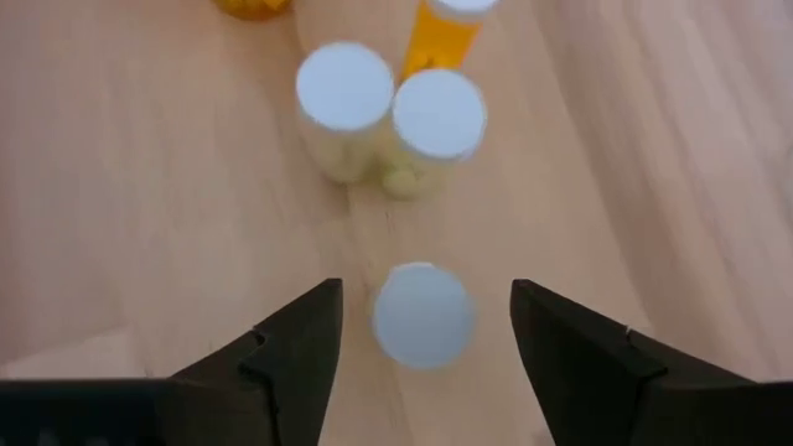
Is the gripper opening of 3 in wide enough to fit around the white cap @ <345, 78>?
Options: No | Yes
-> Yes
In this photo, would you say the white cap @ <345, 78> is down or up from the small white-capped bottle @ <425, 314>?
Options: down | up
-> up
